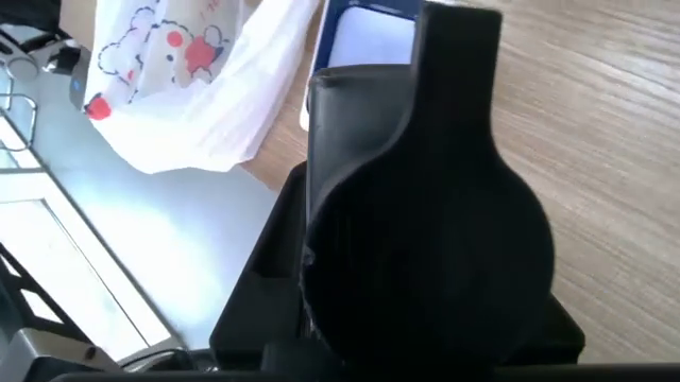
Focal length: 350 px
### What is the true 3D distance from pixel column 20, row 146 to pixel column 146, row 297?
Going straight from pixel column 20, row 146 to pixel column 146, row 297 covers 62.5 inches.

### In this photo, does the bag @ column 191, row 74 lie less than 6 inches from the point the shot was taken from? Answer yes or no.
No.

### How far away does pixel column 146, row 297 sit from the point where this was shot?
The range from the camera to pixel column 146, row 297 is 70.2 inches.

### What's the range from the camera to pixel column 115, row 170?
The camera sees pixel column 115, row 170 at a depth of 74.9 inches.

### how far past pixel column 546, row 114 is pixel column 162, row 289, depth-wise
Measured from the camera, pixel column 162, row 289 sits behind pixel column 546, row 114 by 59.2 inches.

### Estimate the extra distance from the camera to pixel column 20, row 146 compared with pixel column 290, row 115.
Along the optical axis, pixel column 20, row 146 lies beyond pixel column 290, row 115 by 81.0 inches.

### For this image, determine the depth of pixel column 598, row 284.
Relative to the camera, pixel column 598, row 284 sits at a depth of 7.8 inches.

